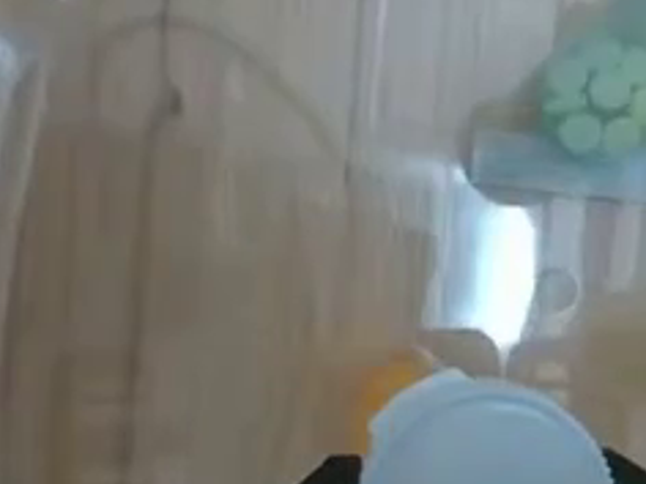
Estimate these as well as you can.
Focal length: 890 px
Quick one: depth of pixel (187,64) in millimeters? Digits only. 157
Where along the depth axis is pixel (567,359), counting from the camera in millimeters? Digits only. 158
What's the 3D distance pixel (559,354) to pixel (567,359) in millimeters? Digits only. 2
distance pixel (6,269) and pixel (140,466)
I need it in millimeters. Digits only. 41
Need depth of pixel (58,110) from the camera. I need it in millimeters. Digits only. 155
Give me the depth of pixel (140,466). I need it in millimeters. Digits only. 153
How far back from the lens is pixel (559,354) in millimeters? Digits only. 158
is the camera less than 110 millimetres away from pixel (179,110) No
